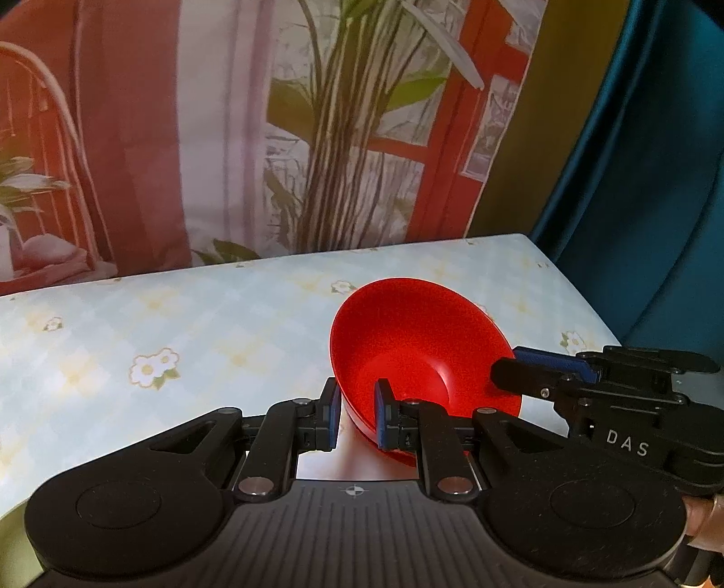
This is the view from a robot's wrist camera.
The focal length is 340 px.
Tell me if the point at (625,339) is farther away than the flower-print cloth at pixel (181,325). Format: JSON -> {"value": true}
From the camera, how far is the red plastic bowl at pixel (420,357)? Use centimeters. Format: JSON -> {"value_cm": 20.5}
Which would the camera see as farther away: the point at (431,38) or the point at (376,569)? Format: JSON -> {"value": "point at (431,38)"}
is the point at (209,403) closer than 10 cm to the camera
Format: JSON -> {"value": false}
Camera-to-point at (187,289) range? Use centimeters. Format: JSON -> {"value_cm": 28.1}
From where this photo was taken, how far away is the point at (484,135)? Use centimeters. Format: JSON -> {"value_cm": 34.4}
What's the camera depth reading for the point at (175,280)? Use centimeters. Format: JSON -> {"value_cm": 28.8}
The red plastic bowl at pixel (420,357) is how far from the flower-print cloth at pixel (181,325)? Use centimeters. Format: JSON -> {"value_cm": 18.7}
